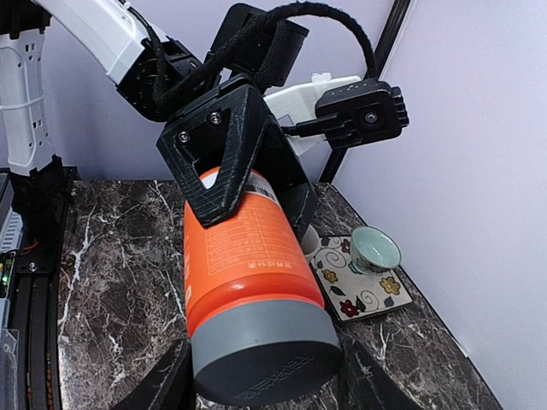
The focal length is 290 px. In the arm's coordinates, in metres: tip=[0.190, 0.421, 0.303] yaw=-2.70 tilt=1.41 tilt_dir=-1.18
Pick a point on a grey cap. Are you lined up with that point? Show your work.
Grey cap: pixel (265, 358)
Going straight down, the gripper lands at: (266, 354)
Error right in the picture ~ -0.007 m
Error up in the picture ~ -0.010 m
Picture right, in the arm's axes = (cos(yaw), sin(yaw)) = (cos(-2.70), sin(-2.70)) = (-0.904, -0.427)
Picture up, in the arm's axes = (-sin(yaw), cos(yaw)) = (0.427, -0.904)
Move = error right * picture right + error up * picture up = -0.007 * (-0.904, -0.427) + (-0.010) * (0.427, -0.904) = (0.002, 0.012) m
New position = tip + move = (0.190, 0.421) + (0.002, 0.012) = (0.192, 0.433) m
Distance to move = sqrt(0.002**2 + 0.012**2) = 0.012 m
Lined up (within 0.02 m)? 0.012 < 0.02, so yes
